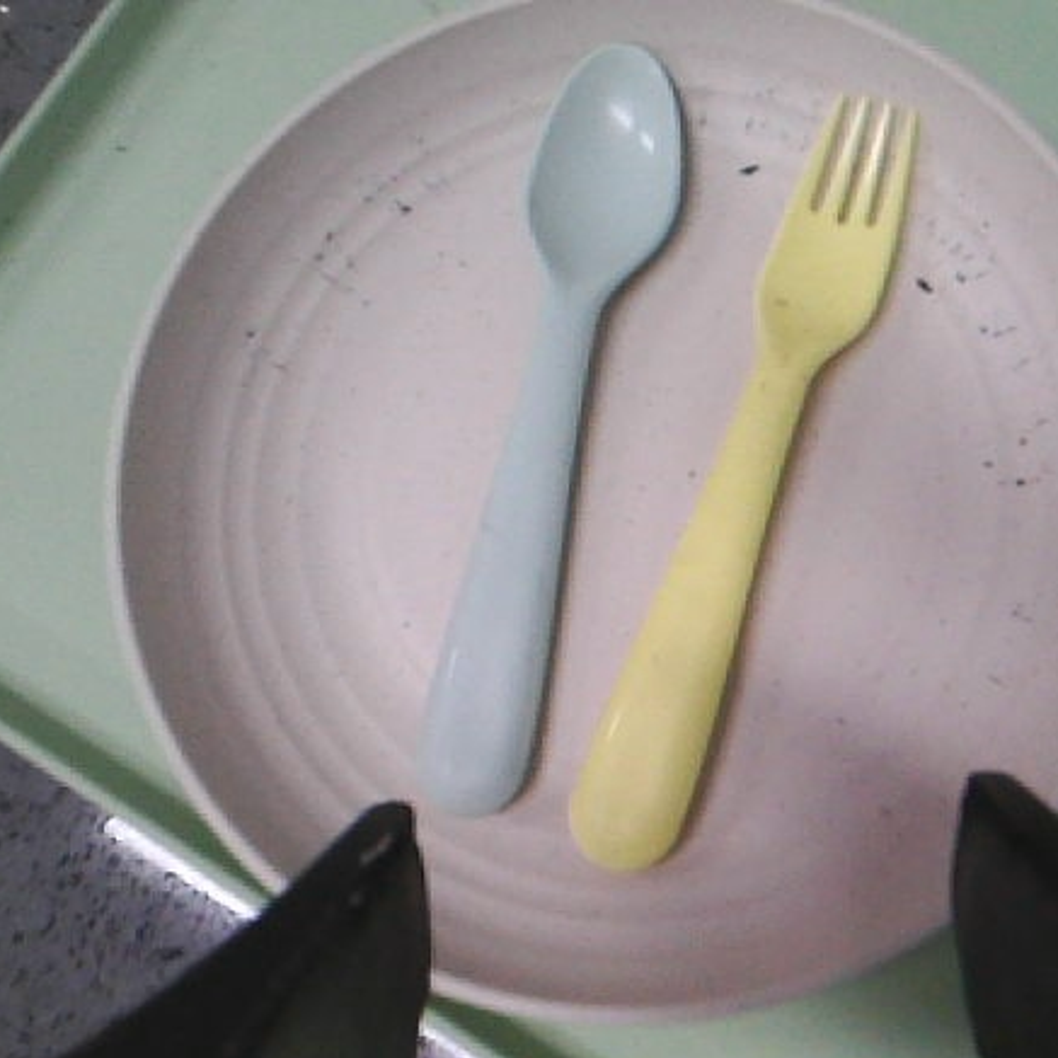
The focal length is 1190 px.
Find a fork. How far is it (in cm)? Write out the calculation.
Position in the image: (836, 243)
Opposite edges: (602, 866), (890, 105)
Span in pixels = √((890 - 602)² + (866 - 105)²) = 814 px
Real span ≈ 16.5 cm
Distance from the camera = focal length × real span / span in pixels = 1190 × 16.5 / 814 = 24.1 cm
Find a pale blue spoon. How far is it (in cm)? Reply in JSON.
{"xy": [604, 194], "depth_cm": 25.0}
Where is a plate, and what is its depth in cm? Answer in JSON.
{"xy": [964, 579], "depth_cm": 23.4}
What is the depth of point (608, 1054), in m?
0.23
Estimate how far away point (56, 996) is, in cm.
23.8
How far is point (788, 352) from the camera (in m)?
0.24
